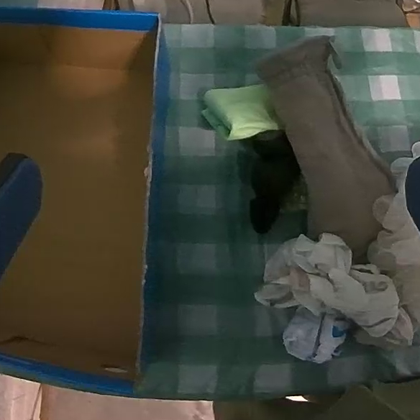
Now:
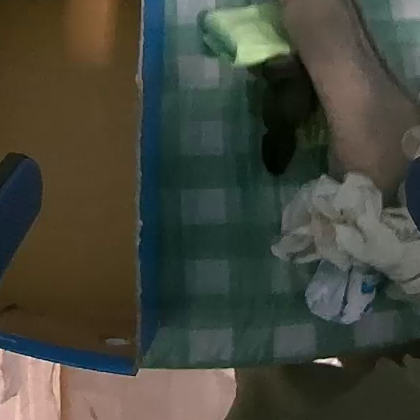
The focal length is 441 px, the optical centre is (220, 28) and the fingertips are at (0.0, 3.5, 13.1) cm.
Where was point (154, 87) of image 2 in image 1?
[159, 154]
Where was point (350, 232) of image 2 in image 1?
[323, 283]
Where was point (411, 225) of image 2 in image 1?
[377, 278]
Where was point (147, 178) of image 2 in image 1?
[151, 231]
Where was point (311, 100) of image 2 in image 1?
[294, 170]
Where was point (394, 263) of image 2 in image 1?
[361, 310]
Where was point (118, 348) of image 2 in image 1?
[118, 374]
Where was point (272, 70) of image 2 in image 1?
[261, 143]
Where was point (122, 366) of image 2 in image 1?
[123, 387]
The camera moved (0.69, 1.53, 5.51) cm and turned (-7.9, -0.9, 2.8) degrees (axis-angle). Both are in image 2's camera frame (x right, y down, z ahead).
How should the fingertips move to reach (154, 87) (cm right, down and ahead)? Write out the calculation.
In image 1: (159, 154)
Lens distortion: too large to triangulate
Depth ≈ 32.3 cm
Right of the camera = (x − centre x) × depth / focal length = (154 − 220) × 32.3 / 441 = -4.8 cm
Down from the camera = (y − centre y) × depth / focal length = (87 − 28) × 32.3 / 441 = 4.3 cm
From the fingertips = (right, down, depth) − fingertips = (-4.8, 4.3, 32.3) − (0.0, 3.5, 13.1) = (-4.8, 0.8, 19.2) cm
Between the fingers? no
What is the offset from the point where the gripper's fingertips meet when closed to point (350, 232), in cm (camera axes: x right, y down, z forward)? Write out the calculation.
In image 1: (323, 283)
Lens distortion: too large to triangulate
Depth ≈ 26.0 cm
Right of the camera ≈ 8.6 cm
Down from the camera ≈ 13.5 cm
From the fingertips = (right, down, depth) − fingertips = (8.6, 13.5, 26.0) − (0.0, 3.5, 13.1) = (8.6, 10.0, 12.9) cm
Between the fingers? no
